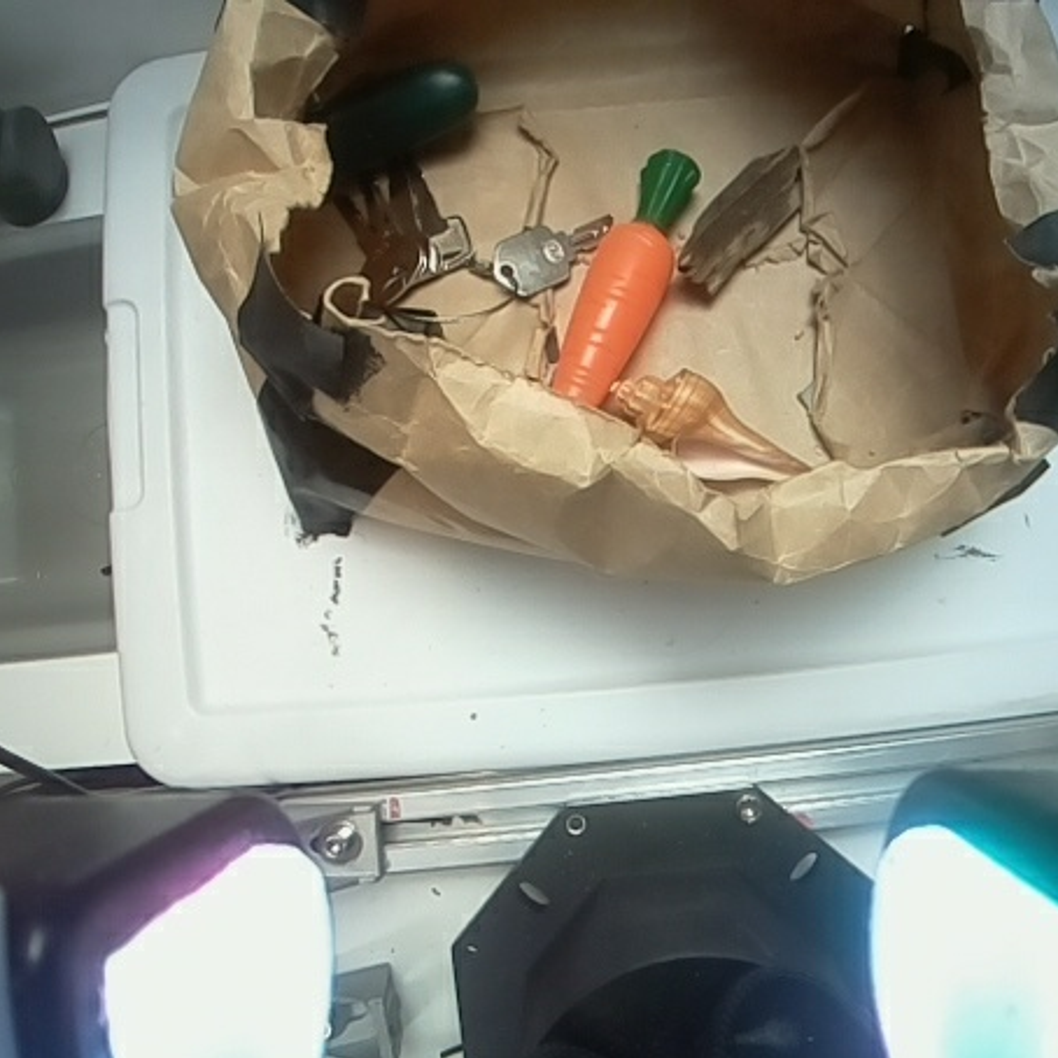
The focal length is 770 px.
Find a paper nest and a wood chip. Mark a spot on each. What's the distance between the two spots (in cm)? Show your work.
Paper nest: pixel (567, 455), depth ≈ 18.1 cm
Wood chip: pixel (749, 222), depth ≈ 28.3 cm
Offset across the image ≈ 12.3 cm
Depth offset = 28.3 - 18.1 = 10.2 cm
Total distance = sqrt(offset across the image^2 + depth offset^2) = sqrt(12.3^2 + 10.2^2) = 16.0 cm
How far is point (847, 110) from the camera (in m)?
0.29
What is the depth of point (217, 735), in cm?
27.8
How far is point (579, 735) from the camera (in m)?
0.28
